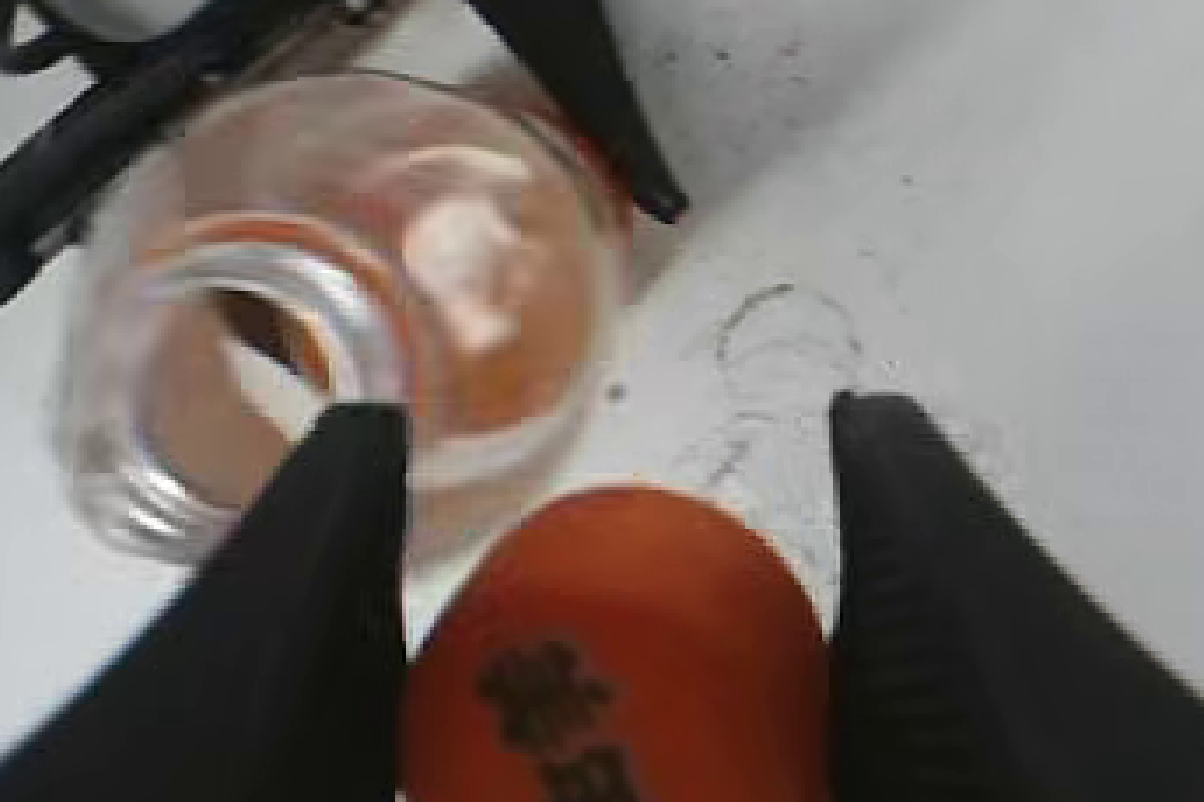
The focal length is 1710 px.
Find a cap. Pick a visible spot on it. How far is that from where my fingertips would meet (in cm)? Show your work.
Where the fingertips would meet: at (624, 542), depth ≈ 12.1 cm
Cap: at (617, 726), depth ≈ 10.4 cm
Forward = object depth − fingertip depth = 10.4 − 12.1 = -1.7 cm
Right of the fingertips ≈ 0.0 cm
Down from the fingertips ≈ 0.7 cm
Distance = √(forward² + right² + down²) = √((-1.7)² + 0.0² + 0.7²) = 1.8 cm
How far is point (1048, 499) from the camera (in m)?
0.368
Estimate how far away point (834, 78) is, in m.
0.367
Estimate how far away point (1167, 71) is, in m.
0.364
